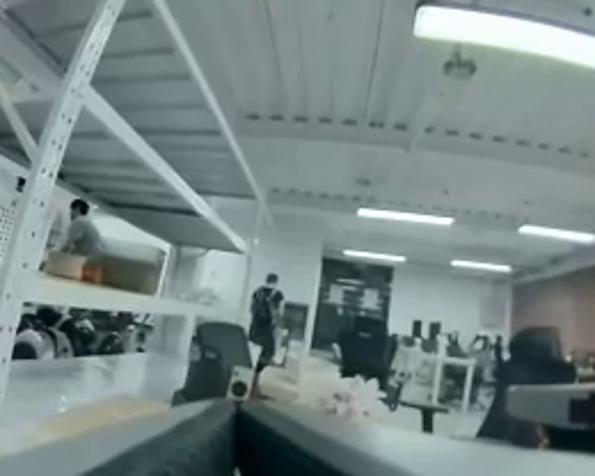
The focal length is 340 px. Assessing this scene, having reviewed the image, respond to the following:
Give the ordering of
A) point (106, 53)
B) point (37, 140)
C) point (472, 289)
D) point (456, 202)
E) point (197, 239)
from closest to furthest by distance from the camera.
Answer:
point (37, 140)
point (106, 53)
point (197, 239)
point (456, 202)
point (472, 289)

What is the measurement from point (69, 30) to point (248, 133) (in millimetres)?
2360

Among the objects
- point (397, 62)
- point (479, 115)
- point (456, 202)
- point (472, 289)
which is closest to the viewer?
point (397, 62)

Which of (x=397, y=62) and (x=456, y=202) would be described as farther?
(x=456, y=202)

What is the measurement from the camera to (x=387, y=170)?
407.4cm

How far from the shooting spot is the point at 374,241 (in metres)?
5.340

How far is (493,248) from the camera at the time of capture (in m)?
5.127

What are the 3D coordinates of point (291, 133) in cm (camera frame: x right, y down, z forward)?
(-3.7, -99.0, 321.9)

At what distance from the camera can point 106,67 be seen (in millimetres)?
1126

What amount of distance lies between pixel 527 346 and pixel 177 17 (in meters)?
2.760

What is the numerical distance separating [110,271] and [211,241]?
2.334ft

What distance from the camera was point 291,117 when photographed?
10.696 ft

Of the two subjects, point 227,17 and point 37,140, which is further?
point 227,17

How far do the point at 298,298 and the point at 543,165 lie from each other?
3.659 meters

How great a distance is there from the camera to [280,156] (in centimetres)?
405.0

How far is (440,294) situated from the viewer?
526.1 cm

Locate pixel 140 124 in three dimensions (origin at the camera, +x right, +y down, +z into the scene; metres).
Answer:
(-0.775, -0.581, 1.565)

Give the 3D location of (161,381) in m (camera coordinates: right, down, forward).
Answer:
(-0.639, 0.707, 1.517)

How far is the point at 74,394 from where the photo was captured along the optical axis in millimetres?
948

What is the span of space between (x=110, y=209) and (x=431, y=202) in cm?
428.7

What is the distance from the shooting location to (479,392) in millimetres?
4848

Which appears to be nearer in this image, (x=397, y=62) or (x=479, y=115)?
(x=397, y=62)

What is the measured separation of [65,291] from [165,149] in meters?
1.403
